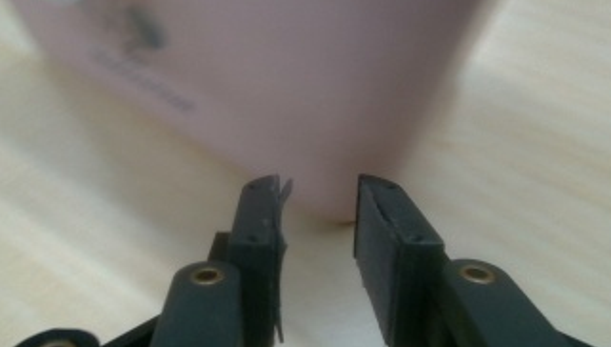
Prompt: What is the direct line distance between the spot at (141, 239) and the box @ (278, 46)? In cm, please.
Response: 10.3 cm

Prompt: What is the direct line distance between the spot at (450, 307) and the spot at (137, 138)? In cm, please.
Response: 17.1 cm

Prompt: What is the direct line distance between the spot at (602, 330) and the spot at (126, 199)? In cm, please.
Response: 20.0 cm

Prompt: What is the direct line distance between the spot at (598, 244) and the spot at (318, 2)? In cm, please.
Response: 16.8 cm

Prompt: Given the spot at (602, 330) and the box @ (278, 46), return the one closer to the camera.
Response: the box @ (278, 46)

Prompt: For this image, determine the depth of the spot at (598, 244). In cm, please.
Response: 18.6 cm

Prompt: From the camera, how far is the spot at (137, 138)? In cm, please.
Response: 19.6 cm

